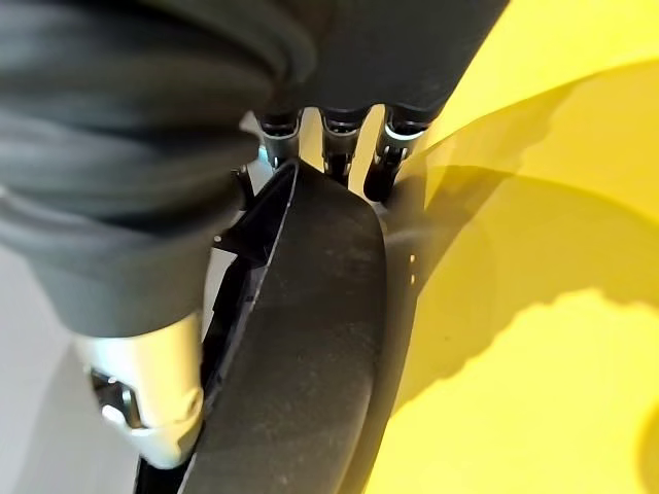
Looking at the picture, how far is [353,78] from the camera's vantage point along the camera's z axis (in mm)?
75

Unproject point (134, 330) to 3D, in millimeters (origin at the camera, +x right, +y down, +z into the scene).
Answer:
(-35, 13, 63)

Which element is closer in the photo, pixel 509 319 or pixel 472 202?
pixel 509 319

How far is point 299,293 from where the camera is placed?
0.103 metres

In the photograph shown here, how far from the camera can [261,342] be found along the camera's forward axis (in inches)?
3.72

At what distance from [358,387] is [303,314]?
3.1 cm

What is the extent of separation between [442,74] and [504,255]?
64mm

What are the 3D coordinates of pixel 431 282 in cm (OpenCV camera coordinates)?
(4.4, 0.7, 12.2)

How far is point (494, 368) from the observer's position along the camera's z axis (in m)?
0.101

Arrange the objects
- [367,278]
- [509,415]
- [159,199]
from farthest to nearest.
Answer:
[367,278] > [509,415] > [159,199]

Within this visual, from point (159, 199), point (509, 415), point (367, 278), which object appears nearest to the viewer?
point (159, 199)

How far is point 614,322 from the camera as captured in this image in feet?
0.283

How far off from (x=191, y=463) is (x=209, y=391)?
3.7cm

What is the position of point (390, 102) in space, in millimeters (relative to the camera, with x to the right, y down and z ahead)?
(20, -42, 85)

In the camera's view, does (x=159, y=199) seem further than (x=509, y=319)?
No

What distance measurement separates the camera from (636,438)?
0.075 meters

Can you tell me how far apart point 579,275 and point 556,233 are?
1.6cm

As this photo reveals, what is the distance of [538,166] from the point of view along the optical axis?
0.384 ft

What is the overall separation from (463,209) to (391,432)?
0.285 feet

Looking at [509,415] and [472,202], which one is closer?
[509,415]

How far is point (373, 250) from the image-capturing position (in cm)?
12.2

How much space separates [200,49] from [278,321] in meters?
0.071

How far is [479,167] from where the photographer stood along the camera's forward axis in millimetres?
131
